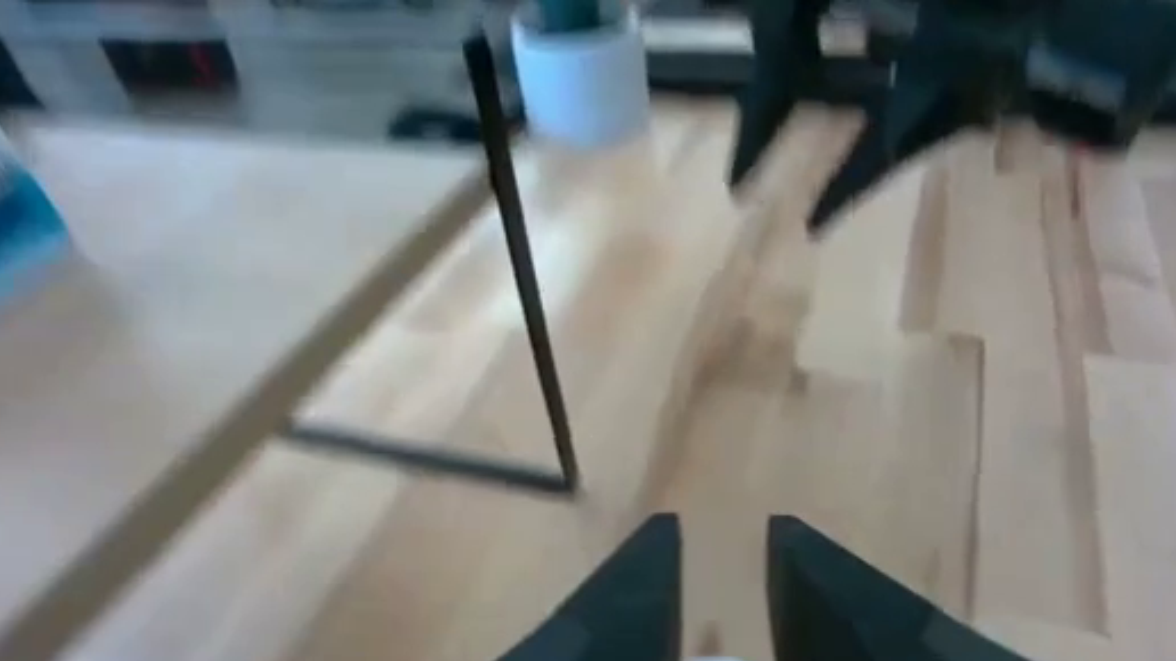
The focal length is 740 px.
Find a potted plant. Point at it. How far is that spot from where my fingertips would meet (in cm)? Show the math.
Where the fingertips would meet: at (726, 546), depth ≈ 11.0 cm
Potted plant: at (573, 35), depth ≈ 53.6 cm
Ahead = object depth − fingertip depth = 53.6 − 11.0 = 42.6 cm
Right of the fingertips ≈ -7.2 cm
Down from the fingertips ≈ -29.8 cm
Straight-line distance = √(ahead² + right² + down²) = √(42.6² + (-7.2)² + (-29.8)²) = 52.5 cm
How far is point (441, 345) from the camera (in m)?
0.390
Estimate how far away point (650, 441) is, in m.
0.327
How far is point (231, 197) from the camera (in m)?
0.204
